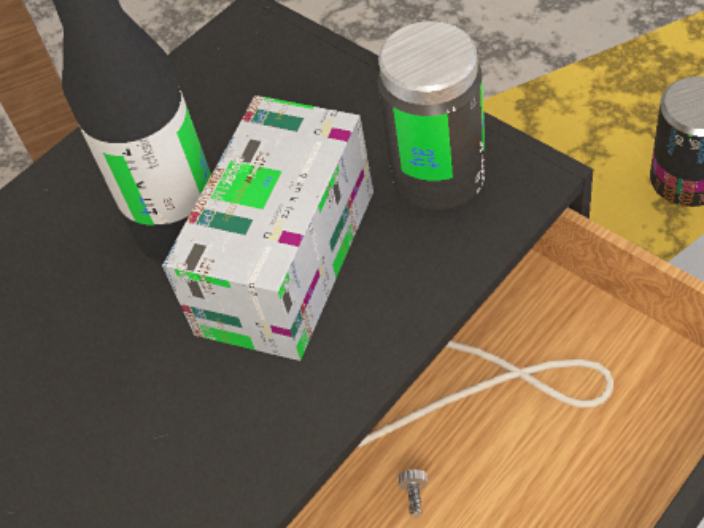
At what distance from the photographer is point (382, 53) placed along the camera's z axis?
650 millimetres

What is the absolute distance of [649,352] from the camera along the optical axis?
738 mm

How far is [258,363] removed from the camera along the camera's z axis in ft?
2.207

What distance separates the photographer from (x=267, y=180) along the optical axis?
0.655 metres

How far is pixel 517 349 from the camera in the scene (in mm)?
753

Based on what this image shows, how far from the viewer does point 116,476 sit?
2.105 ft

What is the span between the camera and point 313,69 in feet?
2.665
